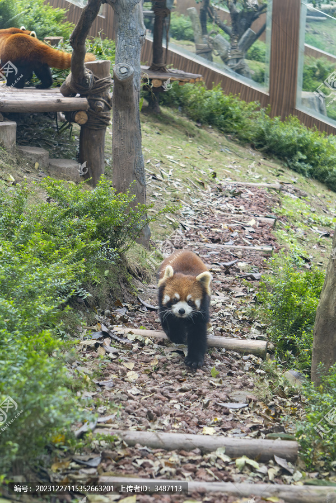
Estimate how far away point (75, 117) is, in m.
14.16
